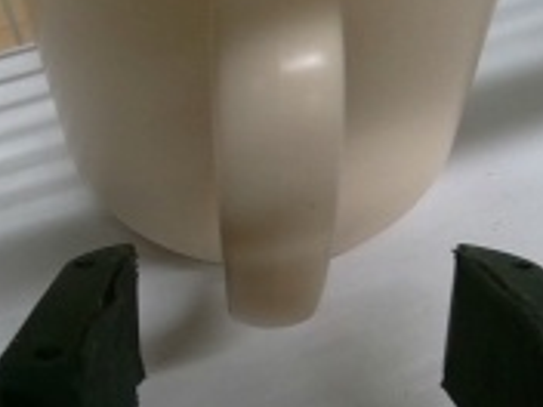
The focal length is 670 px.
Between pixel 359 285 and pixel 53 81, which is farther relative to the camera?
pixel 359 285

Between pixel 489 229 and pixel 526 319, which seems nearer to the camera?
pixel 526 319

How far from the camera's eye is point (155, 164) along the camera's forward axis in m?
0.109

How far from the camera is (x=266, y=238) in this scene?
0.073m

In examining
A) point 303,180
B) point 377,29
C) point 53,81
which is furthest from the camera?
point 53,81

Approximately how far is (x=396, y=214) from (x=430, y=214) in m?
0.011

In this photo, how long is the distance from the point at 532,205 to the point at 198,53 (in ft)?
0.296

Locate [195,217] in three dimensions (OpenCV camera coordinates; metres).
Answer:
(-0.014, 0.003, 0.118)

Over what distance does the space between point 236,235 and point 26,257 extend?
0.079m

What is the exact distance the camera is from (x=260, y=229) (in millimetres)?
72

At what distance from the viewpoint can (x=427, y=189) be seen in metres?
0.144

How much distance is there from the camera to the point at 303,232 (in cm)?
7.3

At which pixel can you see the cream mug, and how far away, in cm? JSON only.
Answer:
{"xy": [260, 60], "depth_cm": 6.4}

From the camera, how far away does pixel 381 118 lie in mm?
106

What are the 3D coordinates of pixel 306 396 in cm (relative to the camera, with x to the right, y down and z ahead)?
(0.6, 3.6, 12.2)

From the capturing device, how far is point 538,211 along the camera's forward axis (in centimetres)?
14.6

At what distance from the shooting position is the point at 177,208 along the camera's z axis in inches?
4.65

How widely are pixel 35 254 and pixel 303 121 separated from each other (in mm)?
91
